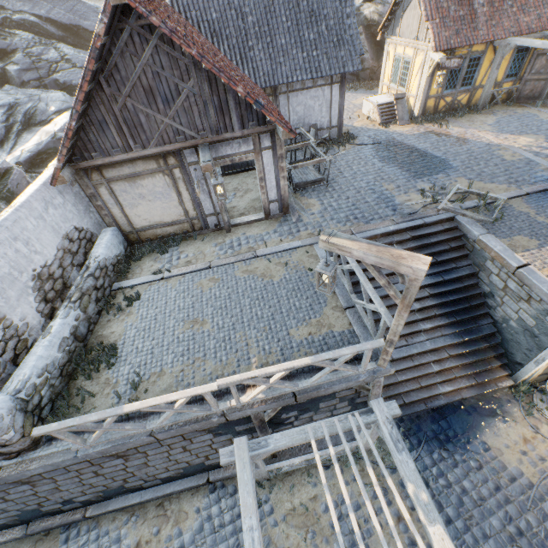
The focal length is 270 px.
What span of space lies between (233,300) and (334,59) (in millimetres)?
10500

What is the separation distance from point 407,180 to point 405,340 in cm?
615

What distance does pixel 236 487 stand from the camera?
723cm

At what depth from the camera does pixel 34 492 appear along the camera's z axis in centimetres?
614

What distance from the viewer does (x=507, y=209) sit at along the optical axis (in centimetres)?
873

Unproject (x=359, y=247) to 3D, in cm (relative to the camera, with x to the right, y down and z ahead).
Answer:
(121, -38, 389)

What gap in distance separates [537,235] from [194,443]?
35.1ft

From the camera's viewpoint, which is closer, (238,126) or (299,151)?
(238,126)

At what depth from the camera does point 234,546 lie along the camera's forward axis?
21.2 feet

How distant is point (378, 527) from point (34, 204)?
9.39m

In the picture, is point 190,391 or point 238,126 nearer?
point 190,391

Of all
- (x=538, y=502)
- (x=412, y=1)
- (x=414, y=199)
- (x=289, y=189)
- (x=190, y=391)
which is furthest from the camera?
(x=412, y=1)

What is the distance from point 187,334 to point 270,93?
1065 centimetres

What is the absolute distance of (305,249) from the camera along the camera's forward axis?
8438mm

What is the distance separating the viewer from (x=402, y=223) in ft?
28.6

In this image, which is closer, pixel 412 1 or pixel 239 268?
pixel 239 268

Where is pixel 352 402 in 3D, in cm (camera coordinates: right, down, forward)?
(190, 312, 664)

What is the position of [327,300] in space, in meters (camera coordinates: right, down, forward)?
(1.37, 0.69, 7.01)

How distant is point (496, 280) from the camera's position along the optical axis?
7.88 metres

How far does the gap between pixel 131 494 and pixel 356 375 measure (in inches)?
261

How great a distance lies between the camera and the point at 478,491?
666 cm

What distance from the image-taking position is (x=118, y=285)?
26.8 feet

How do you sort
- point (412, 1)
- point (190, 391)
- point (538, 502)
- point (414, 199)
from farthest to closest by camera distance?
point (412, 1) → point (414, 199) → point (538, 502) → point (190, 391)
